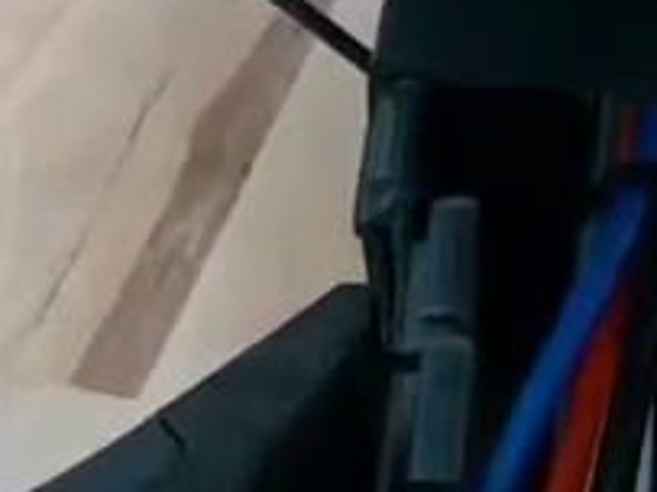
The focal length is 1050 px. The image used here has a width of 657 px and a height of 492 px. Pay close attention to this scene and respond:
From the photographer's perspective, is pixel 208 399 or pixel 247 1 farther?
pixel 247 1

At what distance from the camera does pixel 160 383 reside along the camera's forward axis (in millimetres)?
143

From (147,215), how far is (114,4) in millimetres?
50

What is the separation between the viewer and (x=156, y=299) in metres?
0.151

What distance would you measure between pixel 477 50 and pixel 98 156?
82mm

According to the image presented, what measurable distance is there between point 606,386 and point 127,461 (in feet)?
0.146

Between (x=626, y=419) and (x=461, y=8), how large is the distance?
0.045m

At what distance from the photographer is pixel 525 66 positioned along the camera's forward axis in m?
0.101

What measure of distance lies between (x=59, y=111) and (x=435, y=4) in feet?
0.281

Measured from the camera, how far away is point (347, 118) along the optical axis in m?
0.168

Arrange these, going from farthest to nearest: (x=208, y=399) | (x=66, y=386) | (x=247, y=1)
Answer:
(x=247, y=1) → (x=66, y=386) → (x=208, y=399)

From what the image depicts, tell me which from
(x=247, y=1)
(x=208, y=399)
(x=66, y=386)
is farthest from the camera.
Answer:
(x=247, y=1)

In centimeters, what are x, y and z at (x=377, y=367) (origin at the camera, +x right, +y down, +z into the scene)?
(0.5, 1.1, 9.8)

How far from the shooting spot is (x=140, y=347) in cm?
14.6

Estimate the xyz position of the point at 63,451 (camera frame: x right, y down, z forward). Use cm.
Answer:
(-3.1, 2.5, 13.9)

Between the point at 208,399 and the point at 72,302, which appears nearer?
the point at 208,399

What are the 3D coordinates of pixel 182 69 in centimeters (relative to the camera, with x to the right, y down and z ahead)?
(-2.3, -2.9, 17.9)

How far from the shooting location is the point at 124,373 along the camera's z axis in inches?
5.69

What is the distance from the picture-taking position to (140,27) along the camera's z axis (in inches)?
7.33

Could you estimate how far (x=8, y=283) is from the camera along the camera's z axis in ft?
0.512

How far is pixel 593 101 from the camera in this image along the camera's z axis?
0.100 metres
